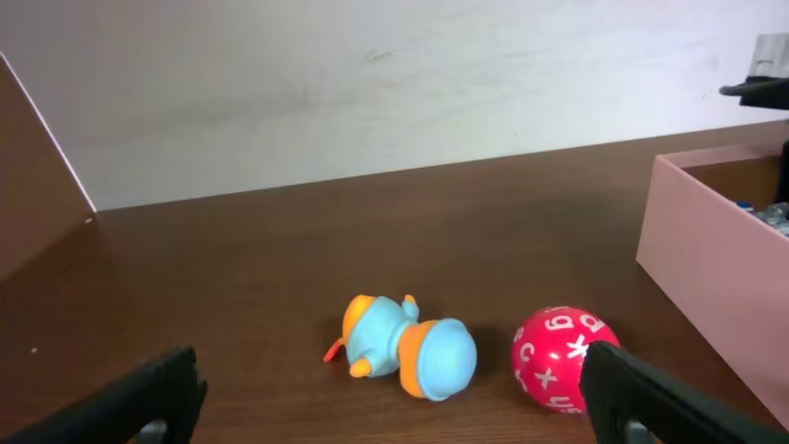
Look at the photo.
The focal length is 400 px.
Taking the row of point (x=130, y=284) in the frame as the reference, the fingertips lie below it.
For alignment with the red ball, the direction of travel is right.
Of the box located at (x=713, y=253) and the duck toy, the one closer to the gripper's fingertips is the duck toy.
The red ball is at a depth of 23.3 centimeters.
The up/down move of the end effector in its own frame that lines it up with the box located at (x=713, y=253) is 6.0 centimeters down.
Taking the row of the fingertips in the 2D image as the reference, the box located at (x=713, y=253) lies above it.
